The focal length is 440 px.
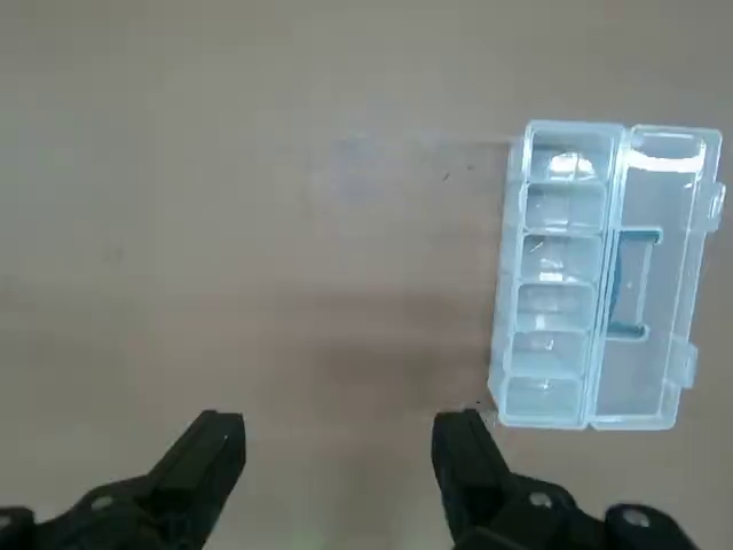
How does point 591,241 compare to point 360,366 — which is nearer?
point 591,241

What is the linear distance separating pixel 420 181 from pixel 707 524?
662 millimetres

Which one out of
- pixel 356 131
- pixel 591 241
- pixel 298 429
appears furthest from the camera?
pixel 298 429

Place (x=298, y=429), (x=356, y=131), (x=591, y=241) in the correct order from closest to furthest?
(x=591, y=241) → (x=356, y=131) → (x=298, y=429)

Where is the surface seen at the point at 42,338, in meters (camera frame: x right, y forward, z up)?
(-0.478, 0.641, -0.086)

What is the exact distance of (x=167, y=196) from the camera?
60.4cm

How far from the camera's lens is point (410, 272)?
60.8cm

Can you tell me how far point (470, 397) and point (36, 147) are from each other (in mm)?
695

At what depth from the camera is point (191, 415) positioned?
2.139ft

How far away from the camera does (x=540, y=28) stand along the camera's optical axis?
557mm

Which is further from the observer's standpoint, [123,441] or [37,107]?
[123,441]

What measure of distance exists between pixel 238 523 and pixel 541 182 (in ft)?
2.176

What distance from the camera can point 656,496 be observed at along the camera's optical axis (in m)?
0.651

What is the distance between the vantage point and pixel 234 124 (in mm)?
587

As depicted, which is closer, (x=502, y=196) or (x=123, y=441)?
(x=502, y=196)

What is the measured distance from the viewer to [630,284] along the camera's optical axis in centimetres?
53.3

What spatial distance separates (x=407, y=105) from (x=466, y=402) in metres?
0.417

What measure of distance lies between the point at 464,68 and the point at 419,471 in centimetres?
56.5

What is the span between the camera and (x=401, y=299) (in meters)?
0.614

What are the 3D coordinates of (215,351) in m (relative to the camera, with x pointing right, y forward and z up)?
(-0.221, 0.635, -0.103)

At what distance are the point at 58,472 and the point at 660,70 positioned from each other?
40.30 inches

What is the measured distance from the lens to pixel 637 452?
640 millimetres

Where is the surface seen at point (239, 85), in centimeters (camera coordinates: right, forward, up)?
(-17.1, 57.9, 25.6)
